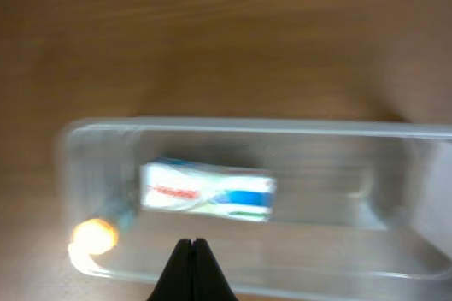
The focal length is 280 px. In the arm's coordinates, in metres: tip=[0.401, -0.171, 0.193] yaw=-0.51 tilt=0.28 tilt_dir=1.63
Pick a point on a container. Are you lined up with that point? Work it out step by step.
Container: pixel (361, 240)
Where the gripper would land: (224, 145)
Gap right in the image ≈ 0.147 m
Gap up in the image ≈ -0.097 m
Image right, in the arm's axes = (cos(yaw), sin(yaw)) = (cos(-0.51), sin(-0.51)) = (0.873, -0.488)
Image up, in the arm's axes = (-sin(yaw), cos(yaw)) = (0.488, 0.873)
Move = gap right · image right + gap up · image up = 0.147 · (0.873, -0.488) + (-0.097) · (0.488, 0.873) = (0.081, -0.156) m
New position = tip + move = (0.401, -0.171) + (0.081, -0.156) = (0.482, -0.327) m
Distance to move = √(0.081² + (-0.156)²) = 0.176 m
Lined up (within 0.02 m)? 0.176 ≥ 0.02, so no
